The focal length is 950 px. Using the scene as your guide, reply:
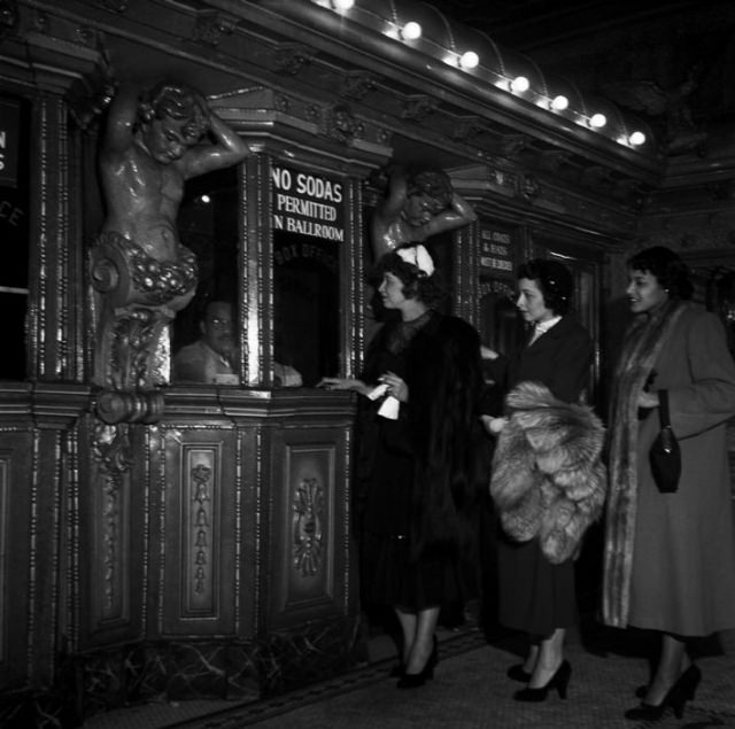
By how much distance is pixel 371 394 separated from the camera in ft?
14.1

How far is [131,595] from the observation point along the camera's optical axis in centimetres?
412

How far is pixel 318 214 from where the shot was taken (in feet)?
15.4

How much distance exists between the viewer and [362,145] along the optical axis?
4.79 meters

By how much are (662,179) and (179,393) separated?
453 cm

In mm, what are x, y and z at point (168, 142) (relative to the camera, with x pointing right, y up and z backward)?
(-870, 968, -4137)

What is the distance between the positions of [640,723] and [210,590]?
191 centimetres

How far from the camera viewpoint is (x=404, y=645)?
4395mm

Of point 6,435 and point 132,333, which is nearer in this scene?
point 6,435

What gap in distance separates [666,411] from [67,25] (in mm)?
2767

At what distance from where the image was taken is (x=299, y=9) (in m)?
3.94

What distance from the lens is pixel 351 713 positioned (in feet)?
13.0

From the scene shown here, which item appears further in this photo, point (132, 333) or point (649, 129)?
point (649, 129)

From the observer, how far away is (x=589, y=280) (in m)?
7.35

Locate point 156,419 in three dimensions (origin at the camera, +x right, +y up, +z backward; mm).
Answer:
(-910, -238, -4090)

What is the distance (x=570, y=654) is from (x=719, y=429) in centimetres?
154

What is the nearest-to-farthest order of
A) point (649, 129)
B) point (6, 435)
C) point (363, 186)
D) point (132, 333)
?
point (6, 435) < point (132, 333) < point (363, 186) < point (649, 129)

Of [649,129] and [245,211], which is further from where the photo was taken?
[649,129]

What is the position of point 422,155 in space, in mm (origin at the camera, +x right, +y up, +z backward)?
(314, 1203, -5453)

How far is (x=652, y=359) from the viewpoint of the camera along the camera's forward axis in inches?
157

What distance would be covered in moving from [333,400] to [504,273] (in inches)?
79.2

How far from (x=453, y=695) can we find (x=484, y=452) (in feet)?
3.64

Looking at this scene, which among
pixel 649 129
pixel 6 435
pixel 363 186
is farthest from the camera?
pixel 649 129
